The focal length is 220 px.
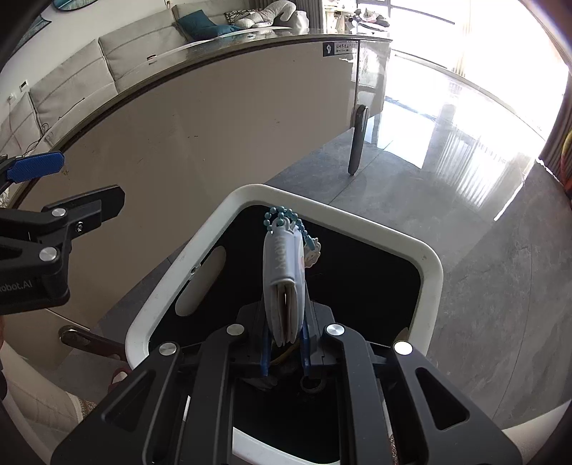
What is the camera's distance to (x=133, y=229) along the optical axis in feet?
0.789

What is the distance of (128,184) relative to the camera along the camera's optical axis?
0.665ft

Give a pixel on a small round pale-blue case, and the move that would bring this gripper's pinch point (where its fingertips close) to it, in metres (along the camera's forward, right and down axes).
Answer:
(282, 272), offset (-0.052, -0.002, -0.024)

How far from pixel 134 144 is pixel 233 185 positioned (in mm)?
177

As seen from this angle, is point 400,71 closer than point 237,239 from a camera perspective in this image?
No

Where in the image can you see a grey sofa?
(107, 61)

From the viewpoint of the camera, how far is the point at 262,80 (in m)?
0.244

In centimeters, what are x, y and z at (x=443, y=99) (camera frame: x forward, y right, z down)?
(121.8, 133.0, -114.6)

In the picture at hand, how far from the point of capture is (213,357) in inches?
2.40

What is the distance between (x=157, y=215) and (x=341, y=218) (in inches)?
9.23

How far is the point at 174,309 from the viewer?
16.4 cm

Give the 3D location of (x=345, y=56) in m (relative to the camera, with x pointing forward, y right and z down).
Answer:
(0.305, 0.116, -0.343)

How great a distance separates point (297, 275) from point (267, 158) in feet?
1.034

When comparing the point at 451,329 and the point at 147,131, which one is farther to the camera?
the point at 451,329

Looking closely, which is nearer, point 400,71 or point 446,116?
point 446,116

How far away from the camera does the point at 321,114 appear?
0.379m

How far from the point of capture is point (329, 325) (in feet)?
0.250

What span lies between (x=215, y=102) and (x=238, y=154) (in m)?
0.094

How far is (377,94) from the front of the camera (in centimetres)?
46.9
